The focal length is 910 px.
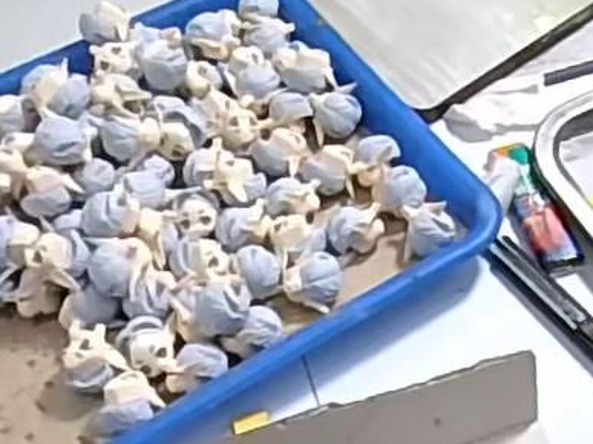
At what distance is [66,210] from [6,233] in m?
0.028

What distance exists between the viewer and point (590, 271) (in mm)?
427

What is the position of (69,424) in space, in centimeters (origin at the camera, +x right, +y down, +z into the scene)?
(-9.9, 8.9, 41.6)

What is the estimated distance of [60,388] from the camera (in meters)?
0.424

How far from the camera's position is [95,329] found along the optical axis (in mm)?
420

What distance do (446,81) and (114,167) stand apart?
7.37 inches

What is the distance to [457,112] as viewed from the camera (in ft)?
1.603

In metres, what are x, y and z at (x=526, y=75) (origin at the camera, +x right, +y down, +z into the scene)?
(0.130, -0.083, 0.502)

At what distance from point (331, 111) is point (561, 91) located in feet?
0.421

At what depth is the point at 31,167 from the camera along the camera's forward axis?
44.1 centimetres

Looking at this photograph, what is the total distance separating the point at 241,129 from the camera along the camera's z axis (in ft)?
1.552

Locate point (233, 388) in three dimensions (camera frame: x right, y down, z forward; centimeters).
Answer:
(-2.6, 7.1, 39.2)

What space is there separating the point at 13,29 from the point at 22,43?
0.012 metres

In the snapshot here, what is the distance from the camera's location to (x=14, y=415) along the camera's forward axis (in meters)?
0.420

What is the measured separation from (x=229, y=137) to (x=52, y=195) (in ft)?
0.298

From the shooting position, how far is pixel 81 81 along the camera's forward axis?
1.508 ft

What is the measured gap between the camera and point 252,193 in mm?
449
